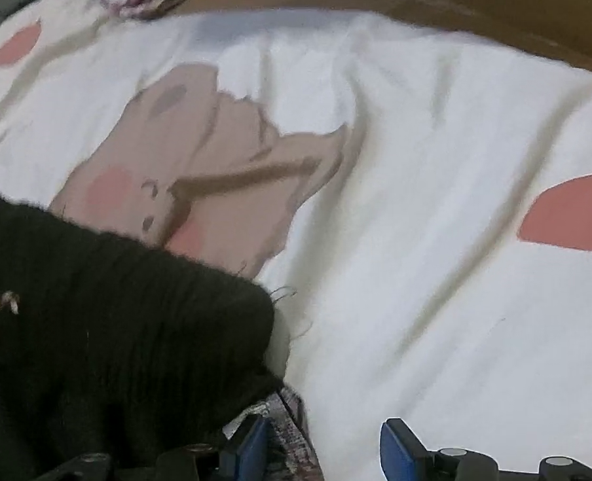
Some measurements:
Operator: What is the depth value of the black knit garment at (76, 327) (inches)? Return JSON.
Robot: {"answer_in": 6.3}
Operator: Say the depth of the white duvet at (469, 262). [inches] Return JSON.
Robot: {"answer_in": 7.3}
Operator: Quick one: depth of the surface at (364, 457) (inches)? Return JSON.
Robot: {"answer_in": 6.1}
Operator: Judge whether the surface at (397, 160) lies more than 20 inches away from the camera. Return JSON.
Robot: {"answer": false}
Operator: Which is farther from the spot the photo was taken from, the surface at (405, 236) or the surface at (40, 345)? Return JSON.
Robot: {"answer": "surface at (405, 236)"}
